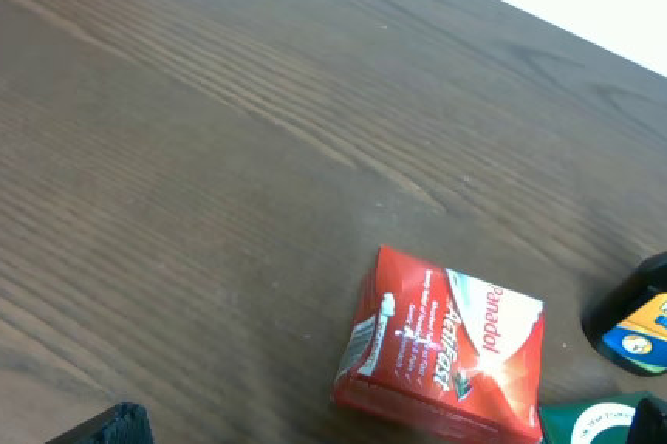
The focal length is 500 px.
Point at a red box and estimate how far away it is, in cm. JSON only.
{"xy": [441, 355], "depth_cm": 21.0}
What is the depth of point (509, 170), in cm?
35.7
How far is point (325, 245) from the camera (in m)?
0.27
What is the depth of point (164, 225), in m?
0.25
